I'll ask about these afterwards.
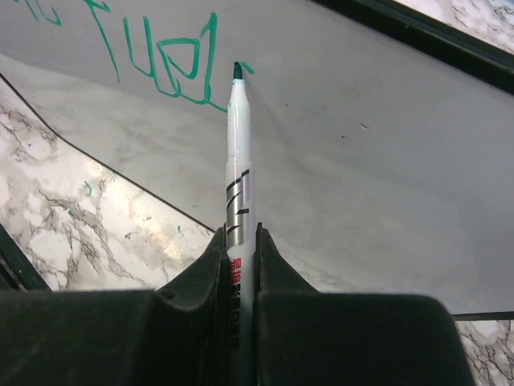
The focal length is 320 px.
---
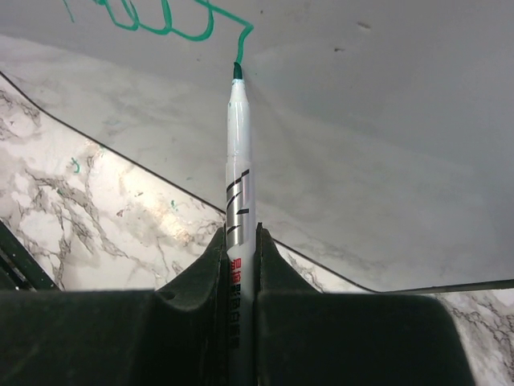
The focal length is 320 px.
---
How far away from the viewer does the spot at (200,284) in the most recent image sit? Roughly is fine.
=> Estimated at 8 cm.
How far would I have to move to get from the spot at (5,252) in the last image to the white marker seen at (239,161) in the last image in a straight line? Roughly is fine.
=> About 38 cm, straight-line.
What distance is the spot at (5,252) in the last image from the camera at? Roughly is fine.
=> The camera is 36 cm from the spot at (5,252) in the last image.
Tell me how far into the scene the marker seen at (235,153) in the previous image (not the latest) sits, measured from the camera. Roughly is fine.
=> I'd estimate 10 cm.
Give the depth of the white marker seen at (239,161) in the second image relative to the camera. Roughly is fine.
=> 12 cm or so.
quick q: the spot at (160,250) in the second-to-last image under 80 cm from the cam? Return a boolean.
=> true
